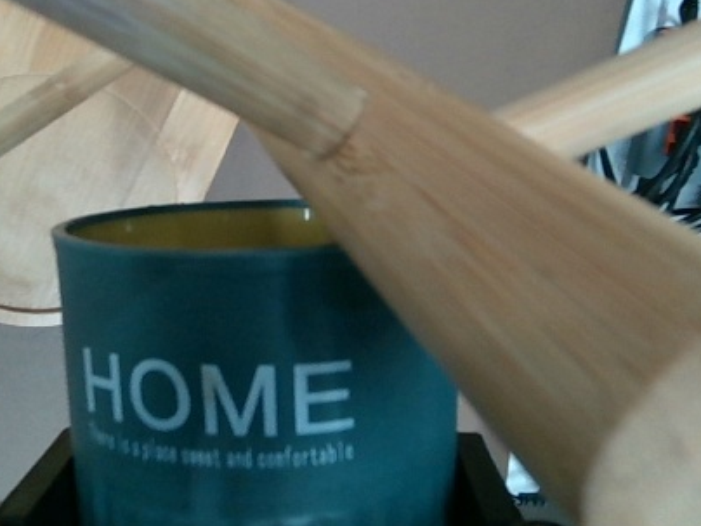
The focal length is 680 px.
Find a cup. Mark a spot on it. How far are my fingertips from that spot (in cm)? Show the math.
Where the fingertips would meet: at (272, 477), depth ≈ 16.4 cm
Cup: at (224, 322), depth ≈ 9.6 cm
Ahead = object depth − fingertip depth = 9.6 − 16.4 = -6.8 cm
Right of the fingertips ≈ -0.2 cm
Down from the fingertips ≈ -4.8 cm
Total distance = √(ahead² + right² + down²) = √((-6.8)² + (-0.2)² + (-4.8)²) = 8.3 cm
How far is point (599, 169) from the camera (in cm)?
44.3
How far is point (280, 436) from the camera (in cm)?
9.9
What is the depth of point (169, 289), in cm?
9.6
